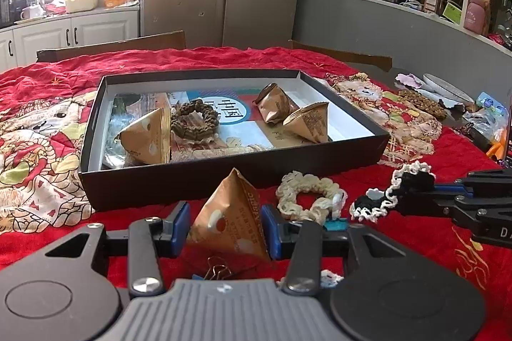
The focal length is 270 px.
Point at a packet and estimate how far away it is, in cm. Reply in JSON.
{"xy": [227, 224], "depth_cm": 12.9}
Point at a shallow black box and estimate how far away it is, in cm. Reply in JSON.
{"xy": [161, 184], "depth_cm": 19.9}
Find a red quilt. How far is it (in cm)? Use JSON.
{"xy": [3, 98], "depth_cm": 34.6}
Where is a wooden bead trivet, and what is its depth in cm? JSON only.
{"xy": [420, 101], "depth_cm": 53.5}
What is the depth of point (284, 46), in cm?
155.5
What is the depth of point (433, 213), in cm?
14.1
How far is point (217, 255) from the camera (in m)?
0.175
